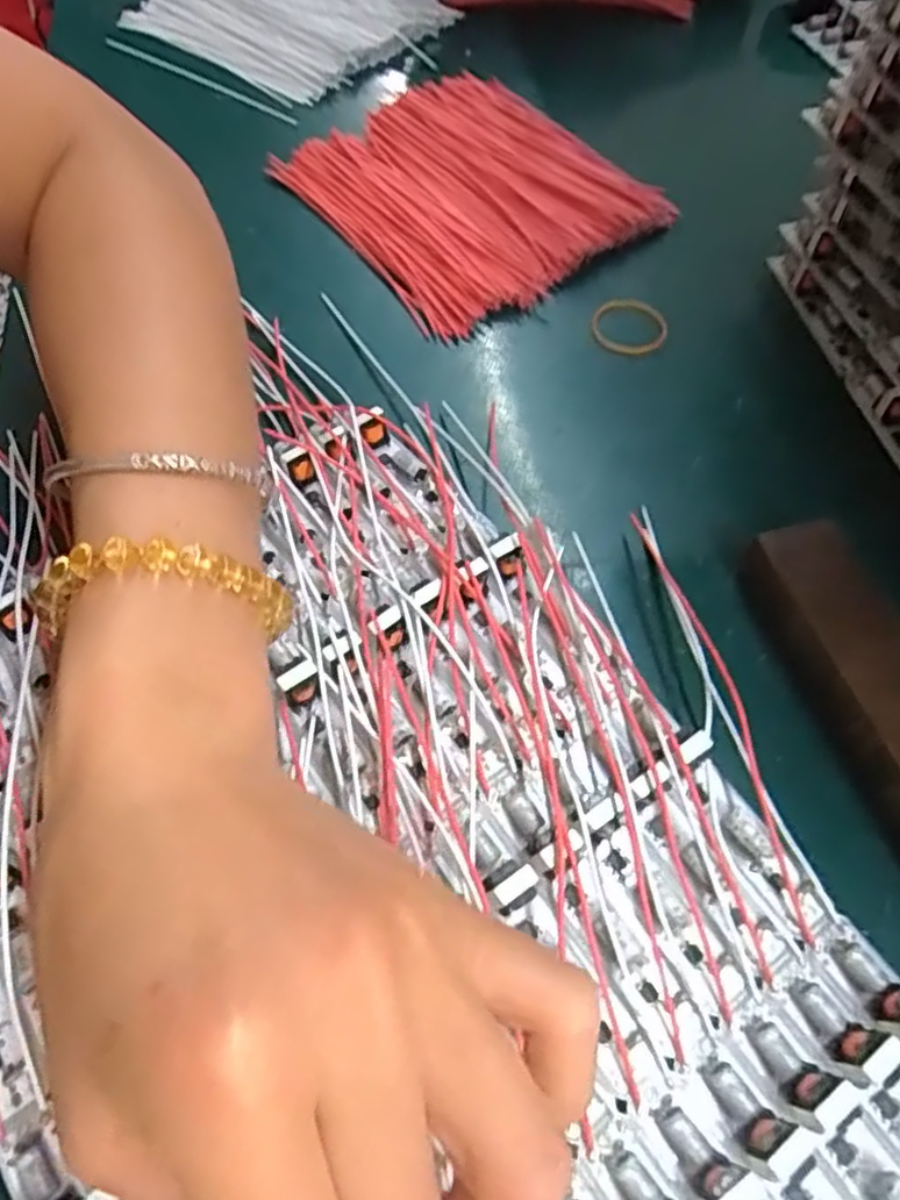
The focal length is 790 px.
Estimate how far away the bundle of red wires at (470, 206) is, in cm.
38.2
